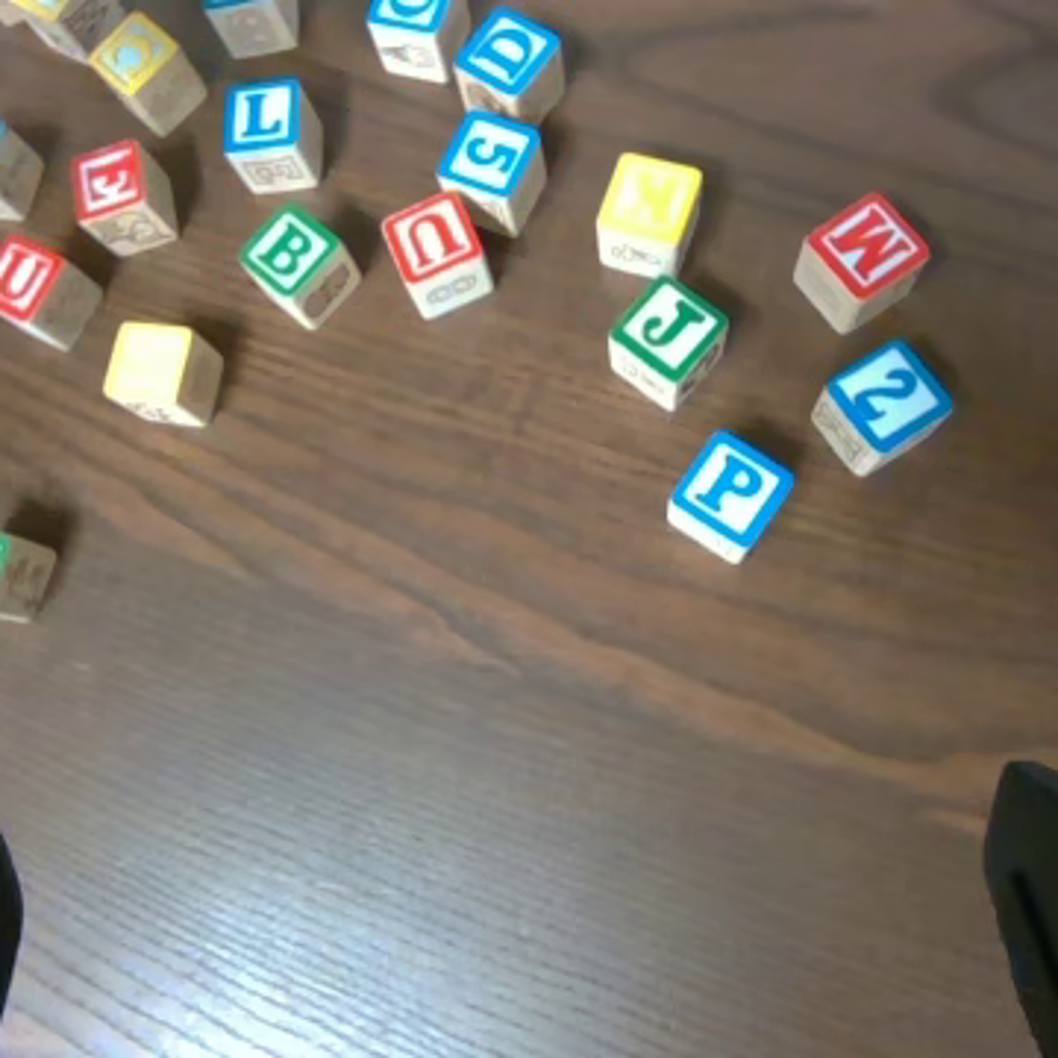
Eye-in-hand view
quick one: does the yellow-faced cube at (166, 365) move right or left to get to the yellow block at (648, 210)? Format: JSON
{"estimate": "right"}
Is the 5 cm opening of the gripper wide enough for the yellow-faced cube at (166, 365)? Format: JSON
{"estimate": true}
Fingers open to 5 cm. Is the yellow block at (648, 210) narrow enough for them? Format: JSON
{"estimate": true}
